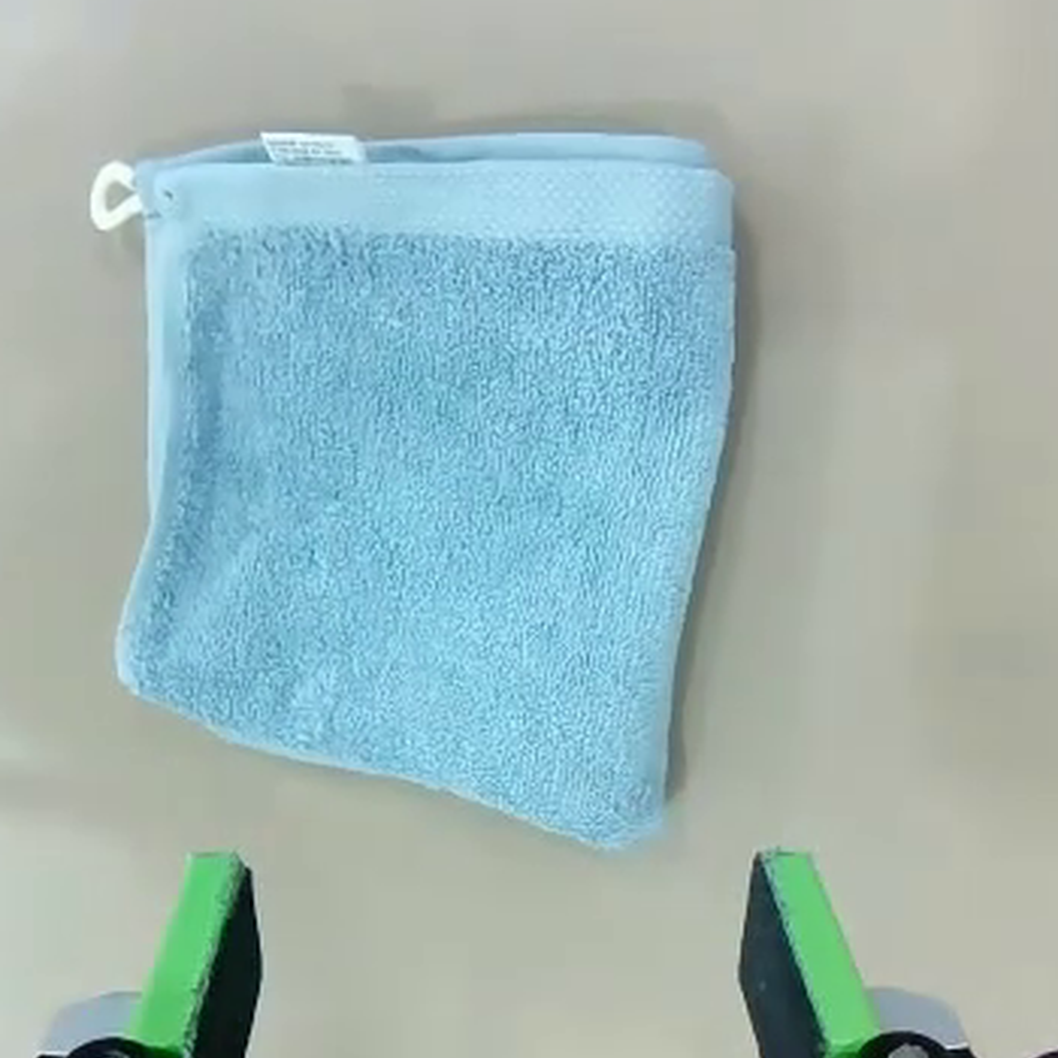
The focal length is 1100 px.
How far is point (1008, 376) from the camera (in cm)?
24.5
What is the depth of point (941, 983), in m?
0.28
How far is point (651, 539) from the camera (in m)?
0.29
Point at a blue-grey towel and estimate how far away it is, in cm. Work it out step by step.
Pixel: (442, 551)
Endpoints: (415, 140), (415, 781)
Span in the image = 781 - 140 = 641 px
Physical span ≈ 18.5 cm
Distance = focal length * physical span / span in the image = 1100 * 18.5 / 641 = 31.7 cm
